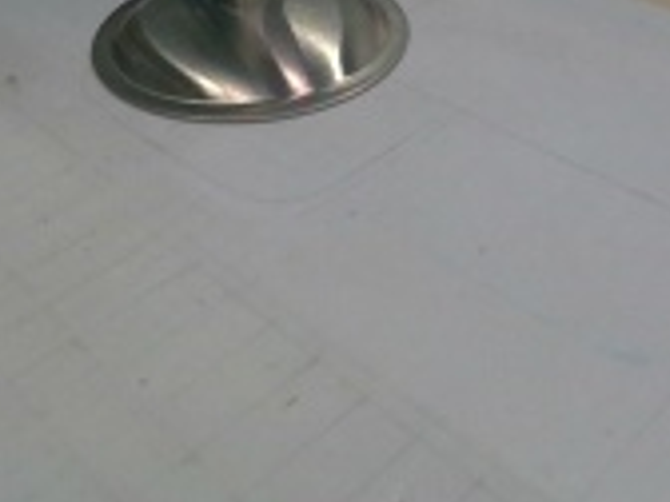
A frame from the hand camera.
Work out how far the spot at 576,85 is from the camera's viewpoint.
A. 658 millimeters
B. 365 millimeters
B

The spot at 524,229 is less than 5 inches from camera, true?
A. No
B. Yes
A

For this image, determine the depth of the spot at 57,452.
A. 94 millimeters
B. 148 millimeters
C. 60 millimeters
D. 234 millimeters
D

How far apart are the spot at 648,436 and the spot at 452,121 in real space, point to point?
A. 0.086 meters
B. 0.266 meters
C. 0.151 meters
C

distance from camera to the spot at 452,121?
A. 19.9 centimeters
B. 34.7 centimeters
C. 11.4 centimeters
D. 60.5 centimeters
B

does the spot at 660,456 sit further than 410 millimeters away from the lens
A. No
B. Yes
A

